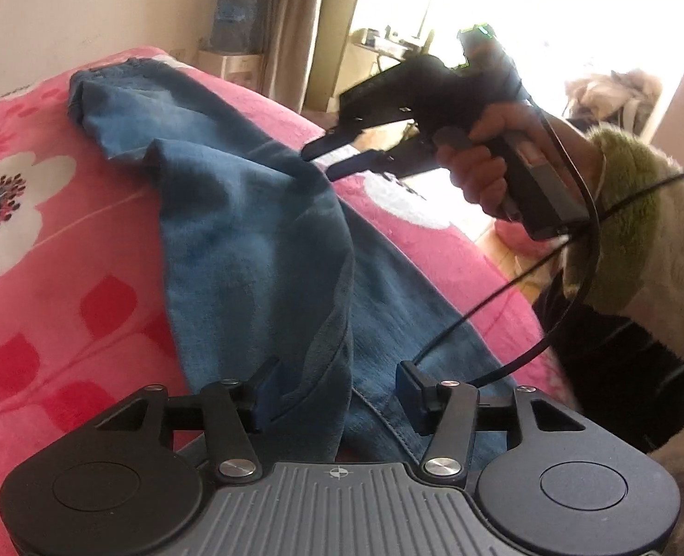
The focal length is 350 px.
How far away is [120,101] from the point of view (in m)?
0.292

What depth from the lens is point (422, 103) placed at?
22.1cm

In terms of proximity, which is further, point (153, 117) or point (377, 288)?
point (153, 117)

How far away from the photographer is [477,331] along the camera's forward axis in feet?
0.813

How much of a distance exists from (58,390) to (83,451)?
0.133 meters

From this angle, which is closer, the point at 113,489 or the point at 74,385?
the point at 113,489

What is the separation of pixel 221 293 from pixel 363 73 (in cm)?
196.7

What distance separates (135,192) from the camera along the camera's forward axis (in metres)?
0.266

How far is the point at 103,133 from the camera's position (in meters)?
0.272

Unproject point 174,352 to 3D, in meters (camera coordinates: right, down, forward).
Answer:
(-0.096, 0.042, 0.179)

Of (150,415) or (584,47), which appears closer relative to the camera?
(150,415)

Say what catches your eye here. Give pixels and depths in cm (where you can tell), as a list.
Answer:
- fuzzy green sleeve (636,222)
- pink flowered blanket (61,268): 19.1 cm

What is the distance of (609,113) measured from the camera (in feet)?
3.260

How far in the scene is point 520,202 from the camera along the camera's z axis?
0.197 meters

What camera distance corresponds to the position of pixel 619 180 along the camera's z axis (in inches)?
6.94

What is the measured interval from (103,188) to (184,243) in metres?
0.137

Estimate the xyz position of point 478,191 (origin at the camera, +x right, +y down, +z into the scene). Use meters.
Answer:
(0.092, -0.059, 0.217)

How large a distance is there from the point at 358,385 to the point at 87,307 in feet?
0.590
